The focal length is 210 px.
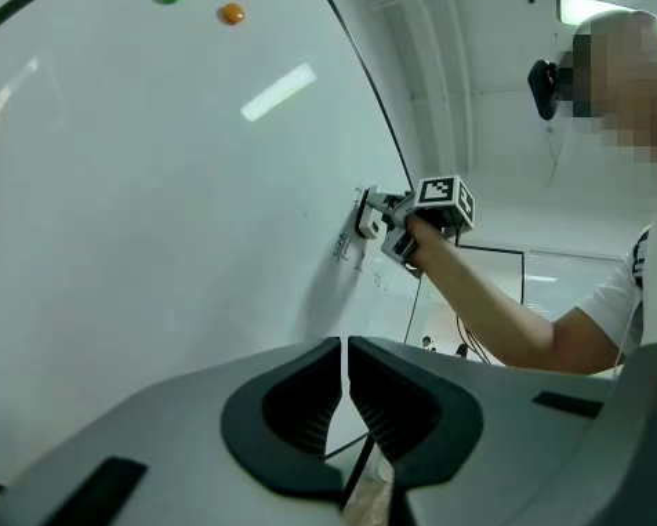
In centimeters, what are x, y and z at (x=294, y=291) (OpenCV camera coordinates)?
(-5.0, 4.3, 30.8)

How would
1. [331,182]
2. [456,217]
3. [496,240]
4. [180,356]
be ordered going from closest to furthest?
[180,356], [456,217], [331,182], [496,240]

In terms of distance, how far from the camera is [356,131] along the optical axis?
37.7 centimetres

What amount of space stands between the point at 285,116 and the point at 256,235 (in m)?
0.17

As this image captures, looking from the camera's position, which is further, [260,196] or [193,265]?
[260,196]

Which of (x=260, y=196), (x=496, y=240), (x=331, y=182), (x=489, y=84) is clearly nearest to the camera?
(x=260, y=196)

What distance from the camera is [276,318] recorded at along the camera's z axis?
287 mm

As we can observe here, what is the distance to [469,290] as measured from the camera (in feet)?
0.83

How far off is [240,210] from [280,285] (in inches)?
4.49

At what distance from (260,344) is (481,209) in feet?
9.08

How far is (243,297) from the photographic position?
24.2 cm

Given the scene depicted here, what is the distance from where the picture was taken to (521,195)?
188.8cm

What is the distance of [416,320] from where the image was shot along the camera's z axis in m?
1.02

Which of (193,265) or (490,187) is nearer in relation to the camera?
(193,265)

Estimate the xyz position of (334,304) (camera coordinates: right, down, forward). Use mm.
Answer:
(11, 79, 395)

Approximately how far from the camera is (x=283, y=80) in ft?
0.73

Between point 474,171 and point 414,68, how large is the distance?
1.55 m

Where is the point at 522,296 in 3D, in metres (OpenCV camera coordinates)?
(1.925, 0.388, 1.608)

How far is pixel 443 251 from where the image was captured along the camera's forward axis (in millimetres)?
285

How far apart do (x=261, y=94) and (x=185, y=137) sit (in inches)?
4.52

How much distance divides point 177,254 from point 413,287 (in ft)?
2.82

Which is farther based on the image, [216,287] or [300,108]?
[300,108]

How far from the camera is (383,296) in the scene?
58.5 cm
